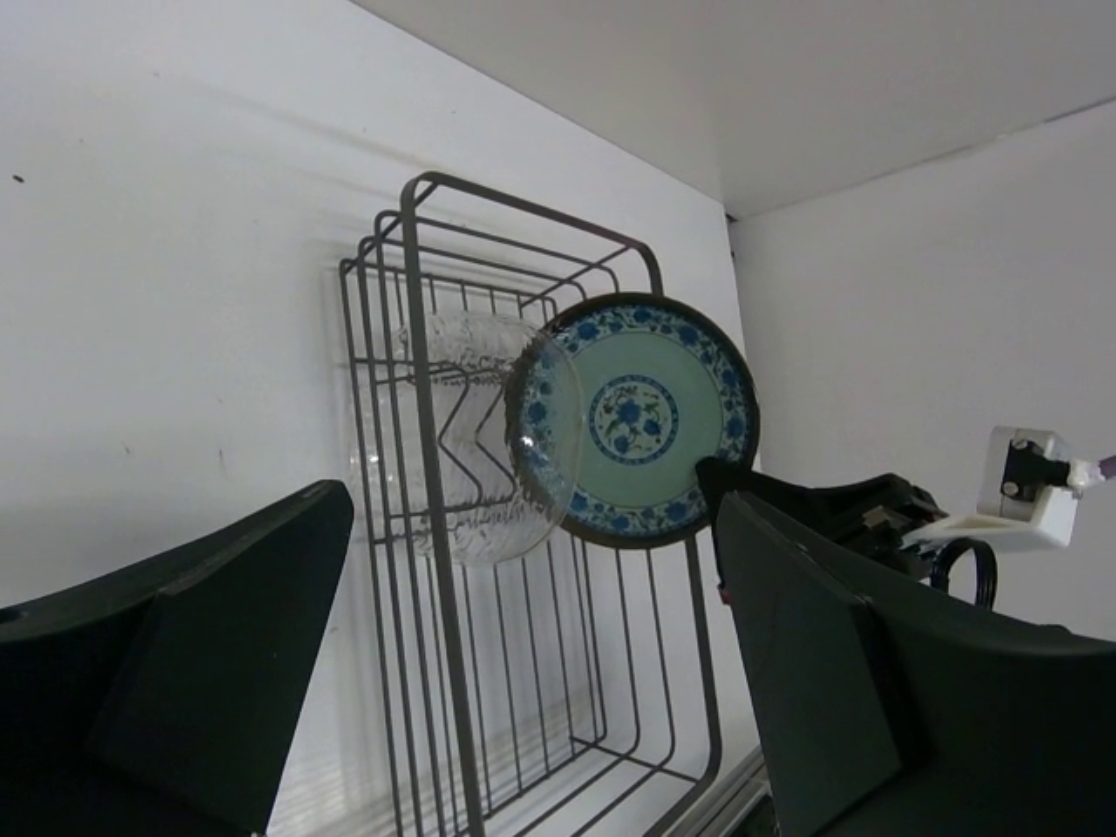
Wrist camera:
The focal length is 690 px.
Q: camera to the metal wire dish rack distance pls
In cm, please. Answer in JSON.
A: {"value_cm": 54.5}
